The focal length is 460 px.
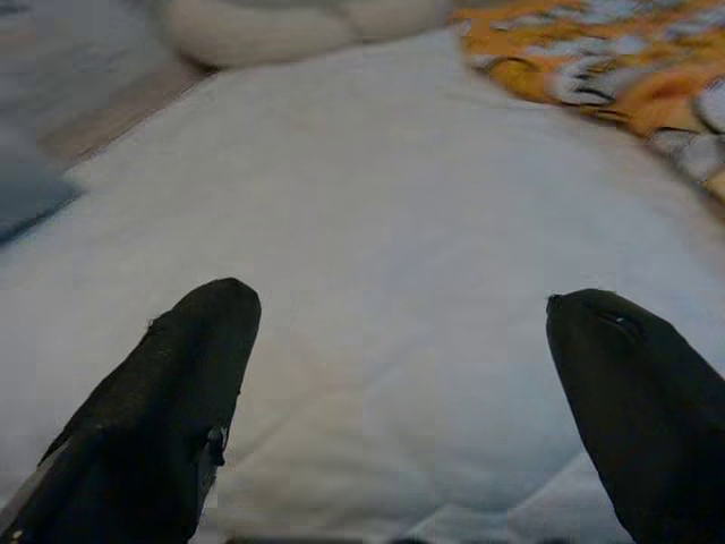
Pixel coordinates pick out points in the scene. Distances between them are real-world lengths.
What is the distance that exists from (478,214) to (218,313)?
1.407 feet

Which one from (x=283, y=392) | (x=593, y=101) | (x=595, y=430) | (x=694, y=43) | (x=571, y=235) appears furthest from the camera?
(x=694, y=43)

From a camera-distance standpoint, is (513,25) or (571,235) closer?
(571,235)

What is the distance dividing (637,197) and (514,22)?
74.6cm

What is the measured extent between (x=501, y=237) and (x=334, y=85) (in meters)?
0.695

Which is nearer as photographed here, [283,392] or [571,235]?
[283,392]

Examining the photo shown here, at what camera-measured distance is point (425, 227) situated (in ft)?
1.586

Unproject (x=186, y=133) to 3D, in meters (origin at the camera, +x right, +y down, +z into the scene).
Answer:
(-0.365, -0.280, 0.936)

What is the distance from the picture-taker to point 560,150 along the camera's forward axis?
0.560m

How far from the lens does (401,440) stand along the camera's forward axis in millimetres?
316

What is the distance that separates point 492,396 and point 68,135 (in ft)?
3.080

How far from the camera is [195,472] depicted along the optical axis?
0.070m

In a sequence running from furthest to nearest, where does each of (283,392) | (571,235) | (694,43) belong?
(694,43) → (571,235) → (283,392)

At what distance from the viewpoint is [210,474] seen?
0.076 m

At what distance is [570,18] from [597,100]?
61.5 cm

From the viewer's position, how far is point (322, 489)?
12.43 inches

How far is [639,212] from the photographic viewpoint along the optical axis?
16.86 inches

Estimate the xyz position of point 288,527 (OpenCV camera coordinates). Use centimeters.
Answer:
(-5.4, 17.4, 31.7)

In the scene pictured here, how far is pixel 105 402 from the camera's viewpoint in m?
0.061

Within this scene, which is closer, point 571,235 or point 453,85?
point 571,235

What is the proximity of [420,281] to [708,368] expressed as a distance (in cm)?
34.6

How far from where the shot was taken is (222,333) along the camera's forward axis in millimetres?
82

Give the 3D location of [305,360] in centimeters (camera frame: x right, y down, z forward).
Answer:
(-5.0, 7.0, 37.1)
